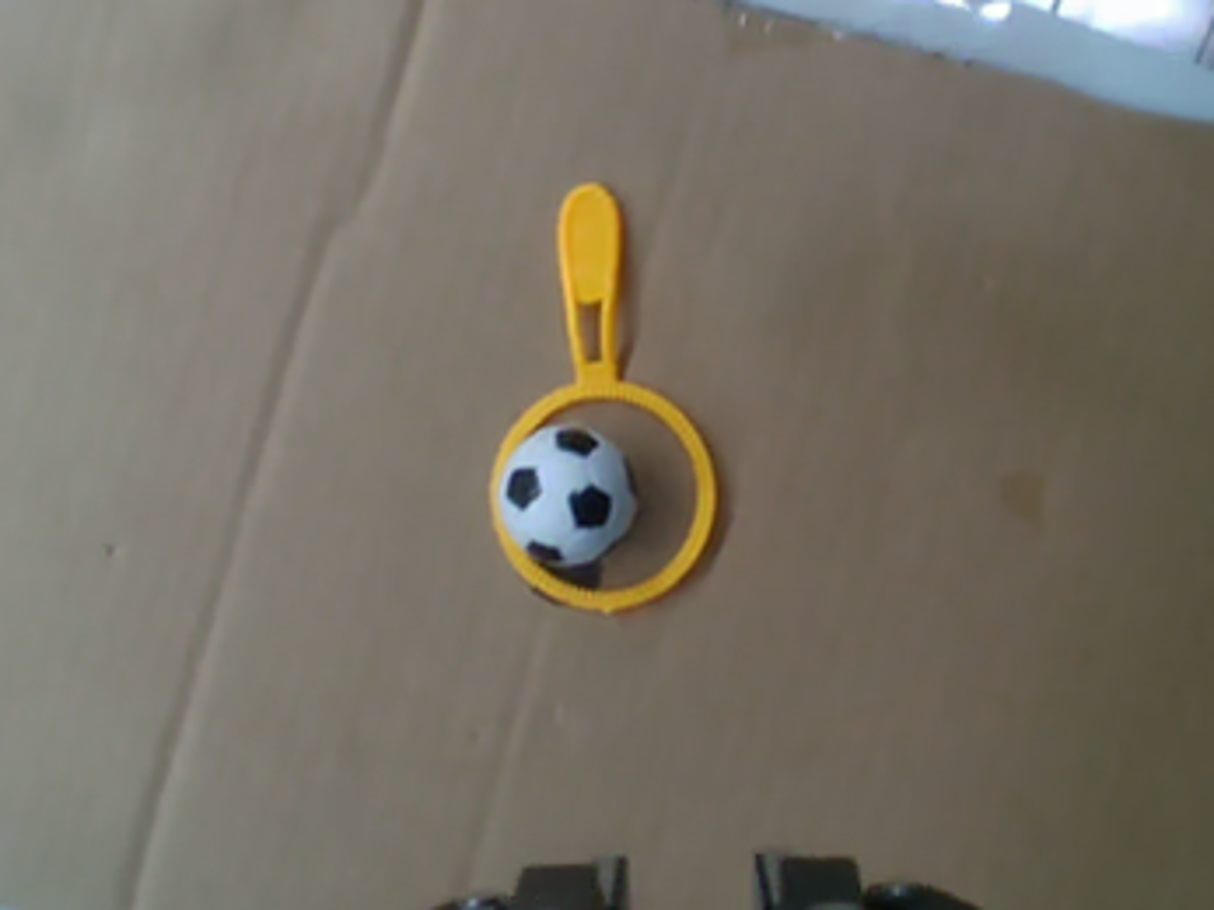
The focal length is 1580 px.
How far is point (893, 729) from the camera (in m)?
0.412
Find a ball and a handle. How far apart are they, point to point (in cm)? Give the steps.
Ball: at (568, 477), depth ≈ 38.6 cm
Handle: at (589, 232), depth ≈ 41.7 cm
Offset across the image ≈ 6.4 cm
Depth offset = 41.7 − 38.6 = 3.1 cm
Distance = √(offset across the image² + depth offset²) = √(6.4² + 3.1²) = 7.1 cm
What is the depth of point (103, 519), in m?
0.431
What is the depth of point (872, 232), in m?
0.413
